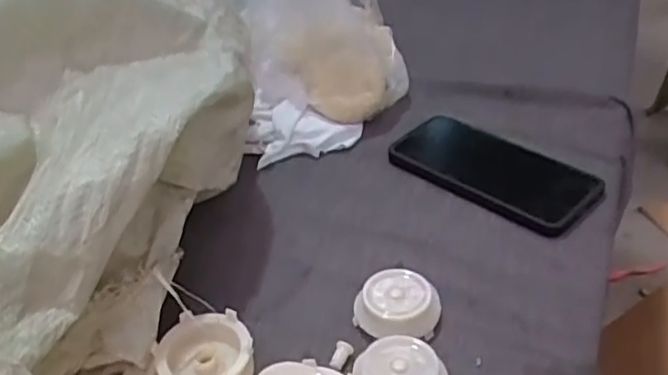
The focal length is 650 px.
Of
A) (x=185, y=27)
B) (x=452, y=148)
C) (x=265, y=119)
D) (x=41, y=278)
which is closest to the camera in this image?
(x=41, y=278)

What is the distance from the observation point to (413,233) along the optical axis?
19.06 inches

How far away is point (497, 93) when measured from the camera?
2.149 ft

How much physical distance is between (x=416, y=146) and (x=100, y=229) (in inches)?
11.96

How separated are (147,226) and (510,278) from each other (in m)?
0.242

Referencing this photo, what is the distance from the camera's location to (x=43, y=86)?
0.418m

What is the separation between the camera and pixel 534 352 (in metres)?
0.394

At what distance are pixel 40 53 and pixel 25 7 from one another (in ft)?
0.098

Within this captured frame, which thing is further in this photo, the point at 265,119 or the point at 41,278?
the point at 265,119

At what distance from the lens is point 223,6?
0.594 meters

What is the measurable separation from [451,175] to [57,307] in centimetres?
32.5

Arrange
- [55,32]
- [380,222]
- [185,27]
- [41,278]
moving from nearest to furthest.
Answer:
[41,278], [55,32], [185,27], [380,222]

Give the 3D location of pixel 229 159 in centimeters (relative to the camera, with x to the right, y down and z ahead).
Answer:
(-8.2, -2.2, 51.4)

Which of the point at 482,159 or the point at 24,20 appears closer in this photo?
the point at 24,20

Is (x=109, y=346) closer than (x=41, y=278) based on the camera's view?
No

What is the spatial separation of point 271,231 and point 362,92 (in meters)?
0.172

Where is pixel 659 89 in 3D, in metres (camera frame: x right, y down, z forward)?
(0.985, -0.296, 1.997)

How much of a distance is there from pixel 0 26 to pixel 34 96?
0.157 ft

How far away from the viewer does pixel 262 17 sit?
25.73 inches

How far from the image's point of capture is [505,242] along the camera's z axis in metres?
0.476

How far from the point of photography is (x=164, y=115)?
377 millimetres

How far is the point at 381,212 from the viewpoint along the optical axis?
515 millimetres

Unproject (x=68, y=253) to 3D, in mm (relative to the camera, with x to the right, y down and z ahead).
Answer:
(-133, 33, 325)
